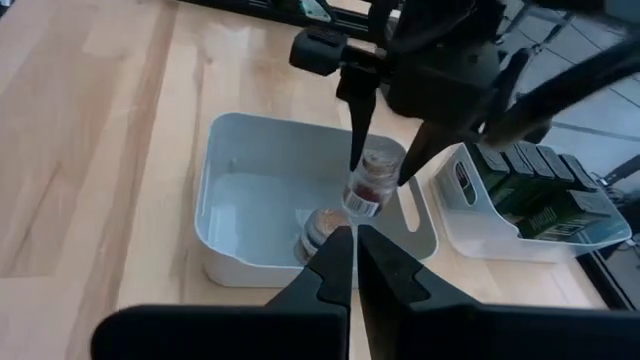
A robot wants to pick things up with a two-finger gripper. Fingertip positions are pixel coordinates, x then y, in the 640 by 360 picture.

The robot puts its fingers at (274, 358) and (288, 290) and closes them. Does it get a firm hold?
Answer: No

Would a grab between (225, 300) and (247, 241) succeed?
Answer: Yes

